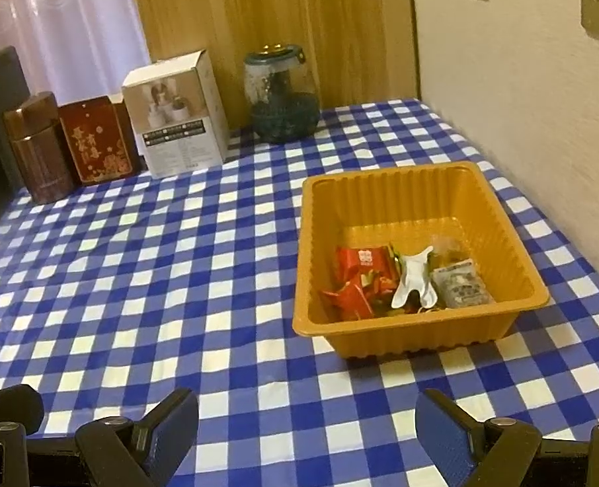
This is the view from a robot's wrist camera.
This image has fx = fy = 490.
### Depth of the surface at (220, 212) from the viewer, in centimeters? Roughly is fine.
Depth: 71 centimeters.

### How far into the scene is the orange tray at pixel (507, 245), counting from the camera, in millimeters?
Approximately 447 millimeters.

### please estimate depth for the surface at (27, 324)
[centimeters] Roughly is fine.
56 centimeters, roughly.

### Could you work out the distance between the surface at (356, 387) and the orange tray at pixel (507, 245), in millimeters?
About 198 millimeters.

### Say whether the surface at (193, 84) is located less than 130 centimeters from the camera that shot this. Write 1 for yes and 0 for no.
1

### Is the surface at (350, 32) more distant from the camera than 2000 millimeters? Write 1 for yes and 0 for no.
0

